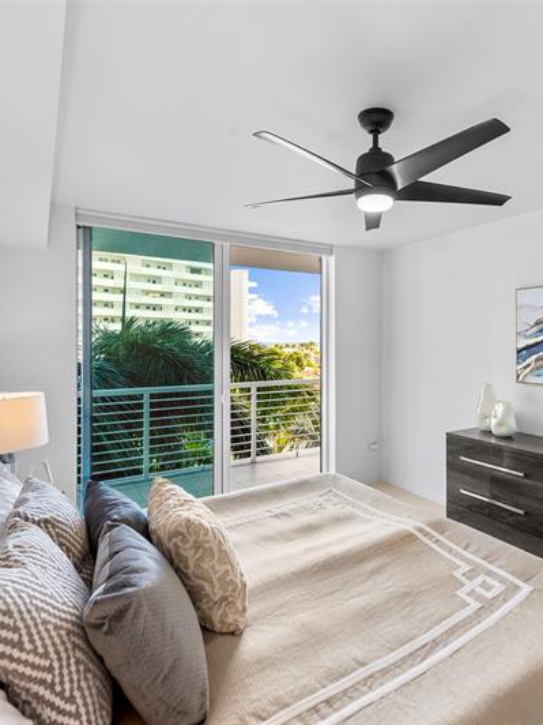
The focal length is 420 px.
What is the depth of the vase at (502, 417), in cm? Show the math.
Edge pixels: (502, 401), (502, 437)
Physical size ≈ 28.3 cm
Apparent size = 437 − 401 = 36 px
Distance = focal length × physical size / apparent size = 420 × 28.3 / 36 = 330.2 cm
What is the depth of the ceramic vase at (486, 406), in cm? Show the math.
Edge pixels: (491, 383), (480, 428)
Physical size ≈ 37.4 cm
Apparent size = √((491 − 480)² + (428 − 383)²) = 46 px
Distance = focal length × physical size / apparent size = 420 × 37.4 / 46 = 341.5 cm
